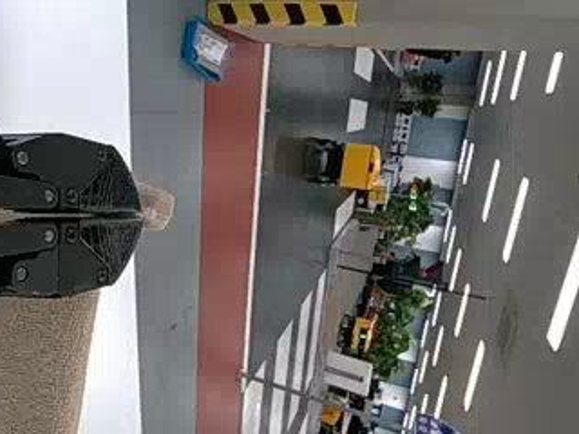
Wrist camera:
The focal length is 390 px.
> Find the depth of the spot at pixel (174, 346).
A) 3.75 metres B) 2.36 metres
B
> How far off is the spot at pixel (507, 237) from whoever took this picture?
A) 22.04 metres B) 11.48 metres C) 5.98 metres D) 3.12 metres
C
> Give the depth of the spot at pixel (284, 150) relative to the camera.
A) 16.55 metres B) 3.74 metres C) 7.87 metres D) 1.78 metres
B
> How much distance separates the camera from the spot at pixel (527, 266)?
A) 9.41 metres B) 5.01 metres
B
